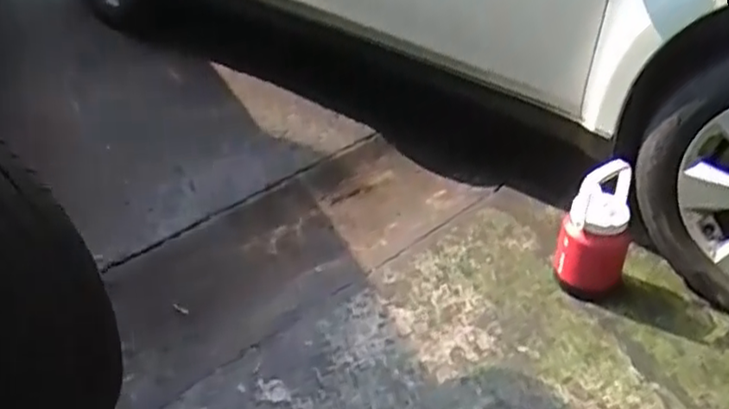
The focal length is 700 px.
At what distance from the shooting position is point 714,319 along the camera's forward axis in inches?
64.46

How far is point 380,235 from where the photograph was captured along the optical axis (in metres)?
2.004

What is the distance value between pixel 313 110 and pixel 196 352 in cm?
110.8

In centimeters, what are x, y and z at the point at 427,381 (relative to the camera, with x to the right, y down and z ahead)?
(13.2, 37.3, 146.2)

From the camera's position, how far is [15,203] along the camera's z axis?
0.969 metres

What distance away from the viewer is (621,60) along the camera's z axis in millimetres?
1663

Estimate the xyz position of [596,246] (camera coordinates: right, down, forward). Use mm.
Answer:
(547, 99, 1639)

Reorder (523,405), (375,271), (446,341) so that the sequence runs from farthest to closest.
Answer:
1. (375,271)
2. (446,341)
3. (523,405)

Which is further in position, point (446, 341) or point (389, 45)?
point (446, 341)

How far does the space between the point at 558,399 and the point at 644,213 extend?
1.948 feet

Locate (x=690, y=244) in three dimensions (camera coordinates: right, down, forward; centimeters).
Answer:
(81.5, 10.0, 173.8)

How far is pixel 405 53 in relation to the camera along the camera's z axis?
4.795ft

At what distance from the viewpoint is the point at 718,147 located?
5.121 feet

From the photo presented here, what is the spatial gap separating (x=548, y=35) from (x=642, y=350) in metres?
0.746

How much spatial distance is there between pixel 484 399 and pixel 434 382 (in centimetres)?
11.0

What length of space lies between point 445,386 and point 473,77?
0.721 meters

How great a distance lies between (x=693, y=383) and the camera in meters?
1.457

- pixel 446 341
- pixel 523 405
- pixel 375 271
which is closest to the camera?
pixel 523 405

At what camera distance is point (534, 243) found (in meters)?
1.866

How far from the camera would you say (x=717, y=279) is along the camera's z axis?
5.477 feet

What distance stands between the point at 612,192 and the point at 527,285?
303 mm

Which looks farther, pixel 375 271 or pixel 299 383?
pixel 375 271
